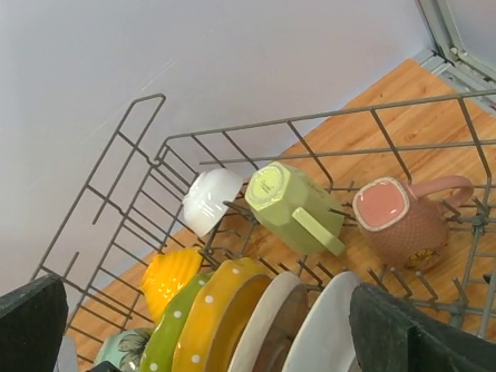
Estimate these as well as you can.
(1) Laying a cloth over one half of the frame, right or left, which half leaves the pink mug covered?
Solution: right
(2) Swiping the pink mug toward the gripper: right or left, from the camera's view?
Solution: left
